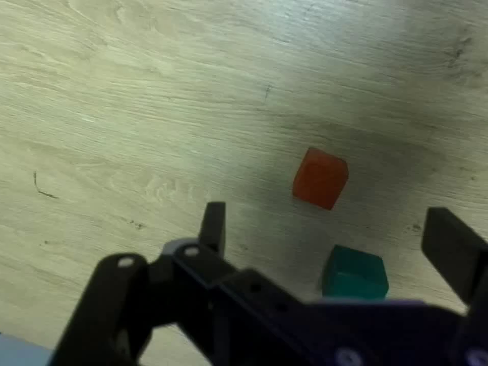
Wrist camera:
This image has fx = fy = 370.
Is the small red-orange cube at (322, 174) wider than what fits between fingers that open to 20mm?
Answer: Yes.
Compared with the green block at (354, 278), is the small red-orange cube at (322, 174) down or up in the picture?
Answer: Up.
